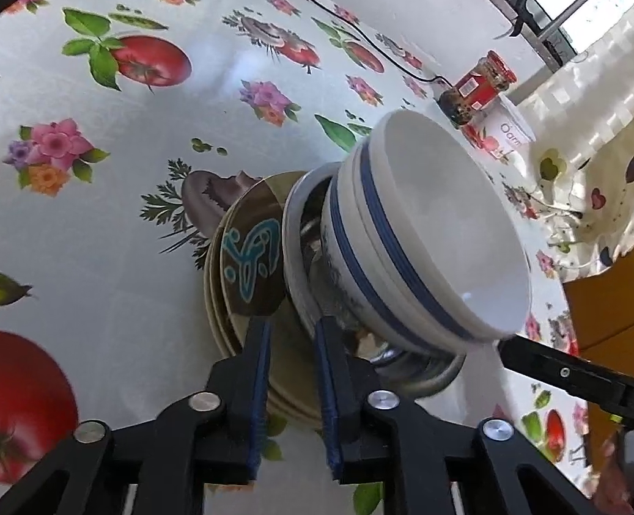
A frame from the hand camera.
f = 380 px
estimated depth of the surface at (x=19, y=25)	7in
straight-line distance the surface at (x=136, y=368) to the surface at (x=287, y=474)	4in
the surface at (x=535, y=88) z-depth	27in
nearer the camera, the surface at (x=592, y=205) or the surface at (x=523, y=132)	The surface at (x=523, y=132)
